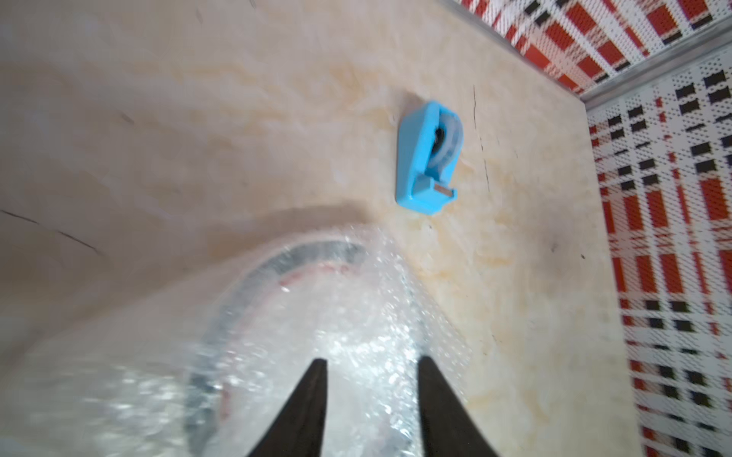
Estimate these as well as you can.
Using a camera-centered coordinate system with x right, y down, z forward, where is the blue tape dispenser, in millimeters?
[62, -87, 250]
